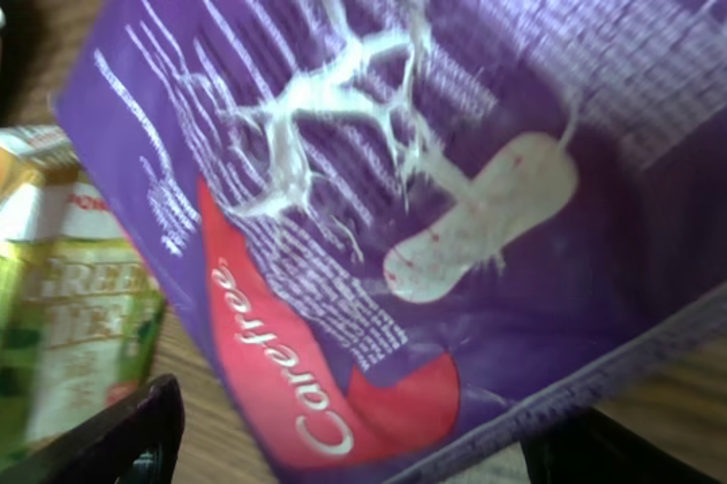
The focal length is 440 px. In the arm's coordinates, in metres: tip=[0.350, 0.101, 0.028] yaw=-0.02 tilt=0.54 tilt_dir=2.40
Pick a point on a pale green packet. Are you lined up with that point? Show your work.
Pale green packet: pixel (43, 309)
Going straight down, the gripper lands at: (347, 399)
Offset right in the picture ≈ -0.103 m
Offset up in the picture ≈ 0.009 m
Picture right, in the arm's axes = (cos(yaw), sin(yaw)) = (cos(-0.02), sin(-0.02)) = (1.000, -0.020)
Picture up, in the arm's axes = (-sin(yaw), cos(yaw)) = (0.020, 1.000)
Move = offset right · picture right + offset up · picture up = -0.103 · (1.000, -0.020) + 0.009 · (0.020, 1.000) = (-0.103, 0.011) m
New position = tip + move = (0.350, 0.101) + (-0.103, 0.011) = (0.247, 0.112) m
Length of the move = √((-0.103)² + 0.011²) = 0.104 m
Lined up (within 0.02 m)? 0.104 ≥ 0.02, so no
